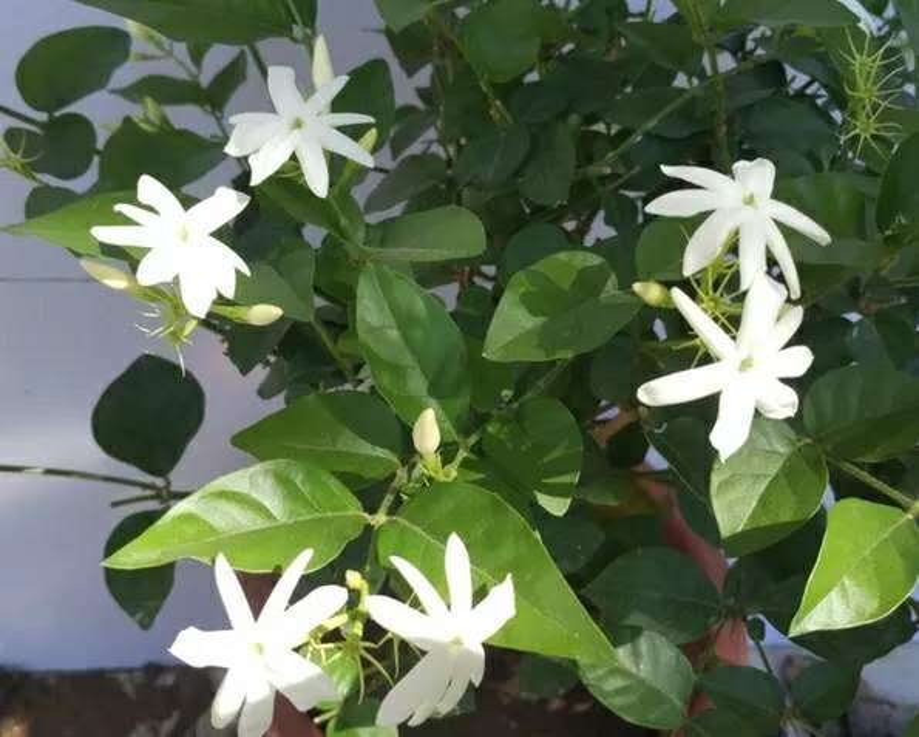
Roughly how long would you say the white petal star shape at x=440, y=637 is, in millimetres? 39
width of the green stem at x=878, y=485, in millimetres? 3
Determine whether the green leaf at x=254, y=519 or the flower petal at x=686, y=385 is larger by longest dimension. green leaf
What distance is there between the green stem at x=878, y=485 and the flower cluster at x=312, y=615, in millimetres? 137
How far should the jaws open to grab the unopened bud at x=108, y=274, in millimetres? 5
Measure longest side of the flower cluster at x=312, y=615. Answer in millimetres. 71
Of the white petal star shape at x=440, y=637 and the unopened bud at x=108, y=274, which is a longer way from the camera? unopened bud
